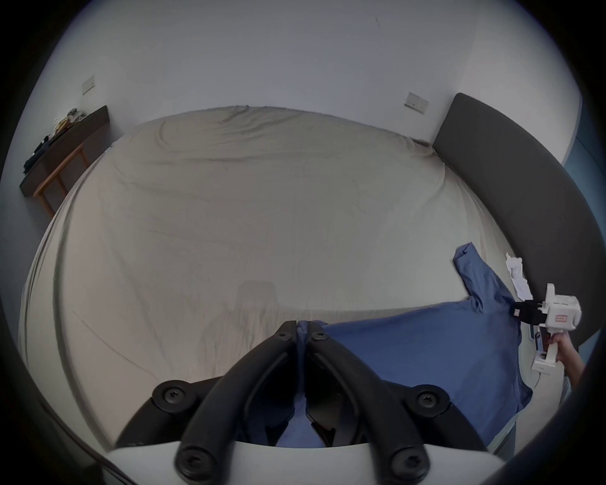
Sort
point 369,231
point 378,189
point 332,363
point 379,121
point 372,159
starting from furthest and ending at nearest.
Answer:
1. point 379,121
2. point 372,159
3. point 378,189
4. point 369,231
5. point 332,363

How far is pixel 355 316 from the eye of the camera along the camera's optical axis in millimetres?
231

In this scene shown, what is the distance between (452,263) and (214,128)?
0.87 meters

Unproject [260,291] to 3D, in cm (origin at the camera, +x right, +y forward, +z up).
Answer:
(-5.8, 23.4, -6.5)

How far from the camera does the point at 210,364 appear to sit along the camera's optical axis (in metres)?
0.17

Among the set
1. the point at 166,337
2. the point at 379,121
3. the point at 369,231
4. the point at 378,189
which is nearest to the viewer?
the point at 166,337

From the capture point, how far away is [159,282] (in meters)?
0.21

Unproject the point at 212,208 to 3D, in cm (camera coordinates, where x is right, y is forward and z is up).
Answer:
(-17.0, 30.6, 6.5)

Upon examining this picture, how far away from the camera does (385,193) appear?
16.71 inches

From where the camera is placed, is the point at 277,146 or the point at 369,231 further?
the point at 277,146

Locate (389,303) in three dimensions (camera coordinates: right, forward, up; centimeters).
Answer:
(13.3, 25.0, -9.3)

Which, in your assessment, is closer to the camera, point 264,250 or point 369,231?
point 264,250

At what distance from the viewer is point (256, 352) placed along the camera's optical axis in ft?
0.23

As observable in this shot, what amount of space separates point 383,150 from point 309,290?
67.5cm

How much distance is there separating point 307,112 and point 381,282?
0.94m

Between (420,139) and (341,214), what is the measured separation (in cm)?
116.3

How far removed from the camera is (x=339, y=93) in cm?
74.4

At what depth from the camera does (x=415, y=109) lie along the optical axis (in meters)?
0.78

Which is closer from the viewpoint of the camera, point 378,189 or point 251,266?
point 251,266

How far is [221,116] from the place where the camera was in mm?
637

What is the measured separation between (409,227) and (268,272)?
322mm

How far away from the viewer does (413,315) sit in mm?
230

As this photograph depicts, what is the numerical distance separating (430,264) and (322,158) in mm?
388
